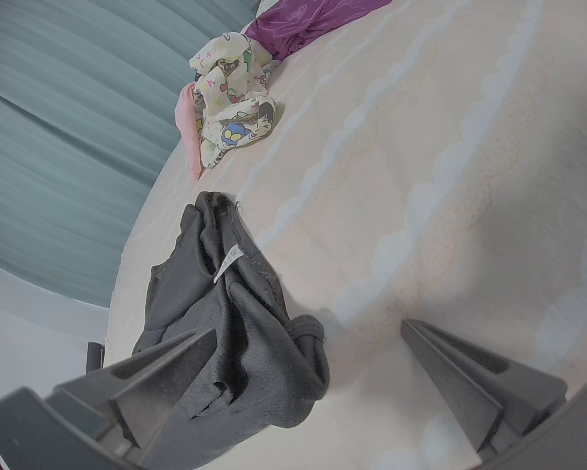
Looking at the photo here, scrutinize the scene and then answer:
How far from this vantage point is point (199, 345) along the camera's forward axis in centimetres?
7.9

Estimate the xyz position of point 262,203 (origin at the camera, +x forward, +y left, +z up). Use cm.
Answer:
(17.0, 2.6, 2.6)

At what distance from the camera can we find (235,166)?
0.239 meters

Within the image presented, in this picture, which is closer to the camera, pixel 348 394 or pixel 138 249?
pixel 348 394

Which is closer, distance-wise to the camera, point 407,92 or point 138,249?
point 407,92

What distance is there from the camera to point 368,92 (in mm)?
130

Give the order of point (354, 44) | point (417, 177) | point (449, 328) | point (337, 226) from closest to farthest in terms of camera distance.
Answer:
point (449, 328)
point (417, 177)
point (337, 226)
point (354, 44)

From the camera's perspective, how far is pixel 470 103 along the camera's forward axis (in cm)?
7.5

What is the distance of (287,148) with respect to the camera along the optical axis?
176 mm

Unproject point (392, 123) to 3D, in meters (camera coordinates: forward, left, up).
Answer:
(0.107, -0.060, 0.068)

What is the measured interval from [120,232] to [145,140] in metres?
0.861

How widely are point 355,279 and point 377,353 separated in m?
0.035

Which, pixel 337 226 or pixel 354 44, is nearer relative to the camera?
pixel 337 226

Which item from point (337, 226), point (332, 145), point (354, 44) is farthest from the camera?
point (354, 44)

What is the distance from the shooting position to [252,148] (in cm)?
22.6

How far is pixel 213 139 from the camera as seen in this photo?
0.917 feet

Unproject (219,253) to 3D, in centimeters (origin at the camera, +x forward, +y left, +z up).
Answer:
(16.2, 6.1, -1.6)

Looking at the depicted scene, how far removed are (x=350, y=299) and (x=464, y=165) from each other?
0.270 feet

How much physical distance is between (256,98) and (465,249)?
0.738 feet

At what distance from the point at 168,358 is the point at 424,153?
5.69 inches

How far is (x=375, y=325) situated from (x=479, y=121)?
0.368ft

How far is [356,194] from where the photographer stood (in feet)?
0.361

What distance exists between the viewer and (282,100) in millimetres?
228
